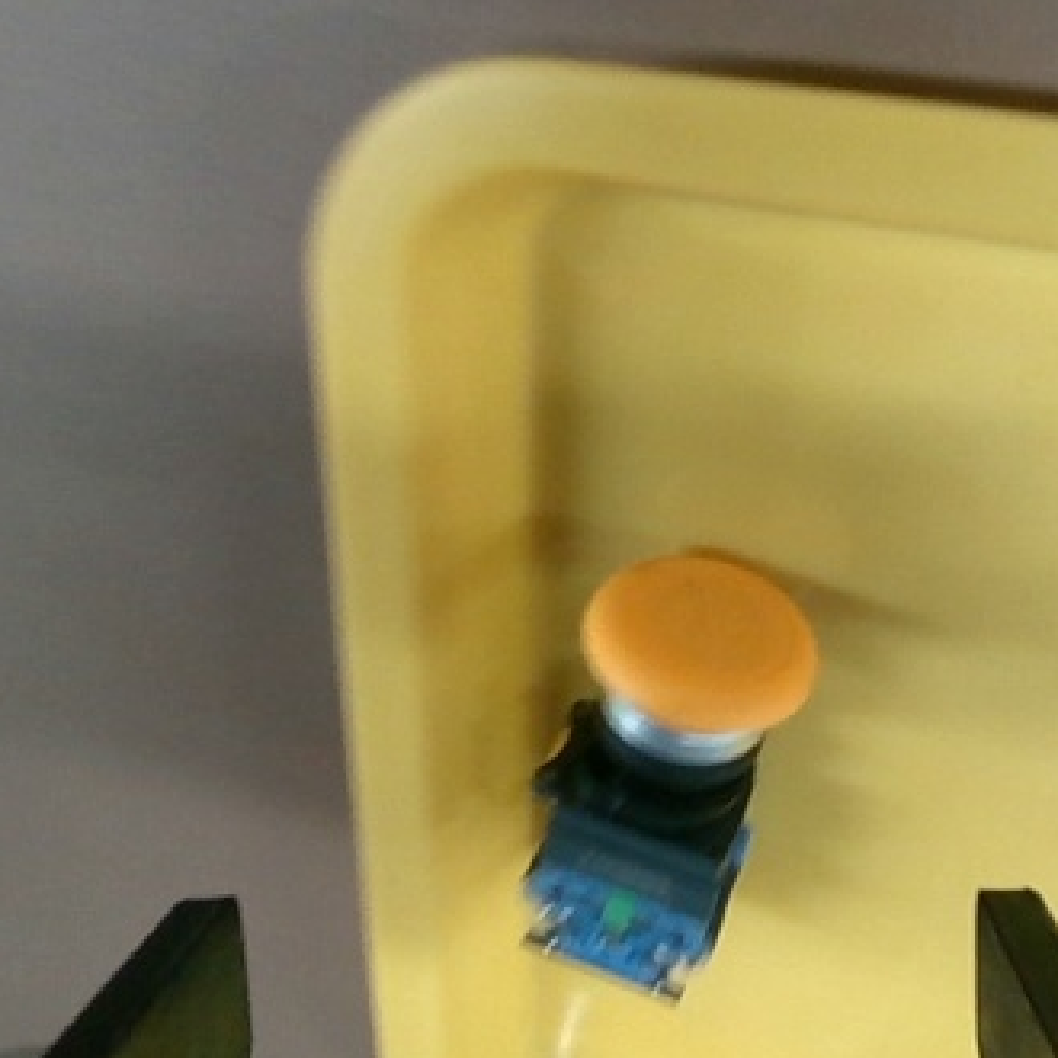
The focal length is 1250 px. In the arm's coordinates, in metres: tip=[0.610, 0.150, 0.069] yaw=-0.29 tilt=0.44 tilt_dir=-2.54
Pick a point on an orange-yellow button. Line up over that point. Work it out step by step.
Orange-yellow button: pixel (690, 636)
Where the gripper would land: (702, 710)
Error right in the picture ~ -0.005 m
Error up in the picture ~ 0.007 m
Picture right, in the arm's axes = (cos(yaw), sin(yaw)) = (cos(-0.29), sin(-0.29)) = (0.958, -0.286)
Picture up, in the arm's axes = (-sin(yaw), cos(yaw)) = (0.286, 0.958)
Move = error right * picture right + error up * picture up = -0.005 * (0.958, -0.286) + 0.007 * (0.286, 0.958) = (-0.003, 0.008) m
Goal = tip + move = (0.610, 0.150) + (-0.003, 0.008) = (0.607, 0.158) m
Length of the move = sqrt((-0.003)**2 + 0.008**2) = 0.009 m
Lined up before moving (within 0.02 m)? 0.009 < 0.02, so yes
